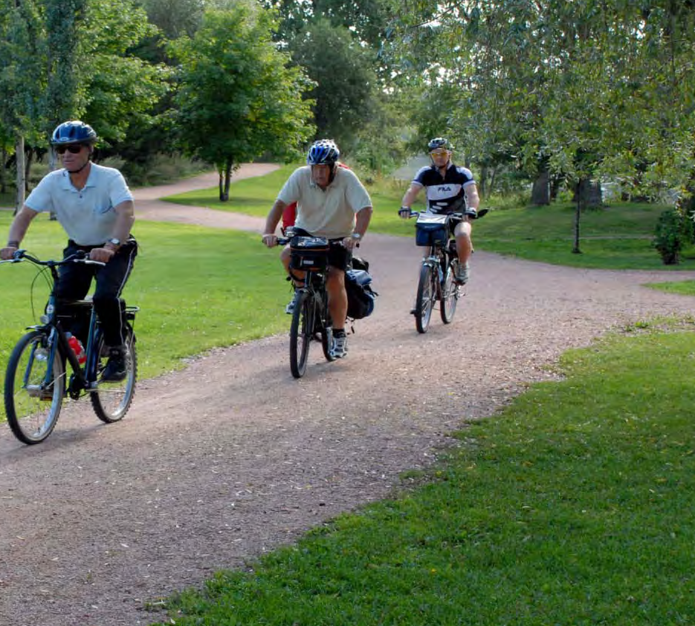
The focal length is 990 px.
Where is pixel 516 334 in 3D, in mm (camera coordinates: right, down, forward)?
(2048, 256, 11992)

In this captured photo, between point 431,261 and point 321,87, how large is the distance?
52768 mm

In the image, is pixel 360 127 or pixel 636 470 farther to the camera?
pixel 360 127

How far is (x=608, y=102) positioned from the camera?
871 cm

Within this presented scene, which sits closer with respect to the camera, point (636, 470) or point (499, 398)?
point (636, 470)

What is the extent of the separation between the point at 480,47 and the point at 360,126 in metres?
56.7

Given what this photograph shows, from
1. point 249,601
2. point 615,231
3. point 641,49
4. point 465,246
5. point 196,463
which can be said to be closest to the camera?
point 249,601

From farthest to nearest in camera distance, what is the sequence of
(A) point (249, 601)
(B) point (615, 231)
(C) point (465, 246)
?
(B) point (615, 231), (C) point (465, 246), (A) point (249, 601)

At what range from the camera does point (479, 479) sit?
19.2 ft

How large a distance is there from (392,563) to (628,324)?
9283 mm

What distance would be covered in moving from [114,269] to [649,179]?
7627 millimetres

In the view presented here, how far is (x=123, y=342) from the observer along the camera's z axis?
7350 millimetres

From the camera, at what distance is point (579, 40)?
309 inches

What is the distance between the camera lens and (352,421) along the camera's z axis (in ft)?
24.1

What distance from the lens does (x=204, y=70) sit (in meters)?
47.9

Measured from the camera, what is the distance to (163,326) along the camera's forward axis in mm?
13264

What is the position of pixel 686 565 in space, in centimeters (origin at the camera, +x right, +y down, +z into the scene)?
(151, 113, 443)

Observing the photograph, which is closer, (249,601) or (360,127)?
(249,601)

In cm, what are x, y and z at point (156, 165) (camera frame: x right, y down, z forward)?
(-1161, -897, 6051)

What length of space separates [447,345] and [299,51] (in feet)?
180

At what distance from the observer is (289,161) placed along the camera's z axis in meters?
50.6

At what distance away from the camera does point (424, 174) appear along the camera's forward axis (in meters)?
12.1

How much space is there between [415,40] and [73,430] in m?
4.43
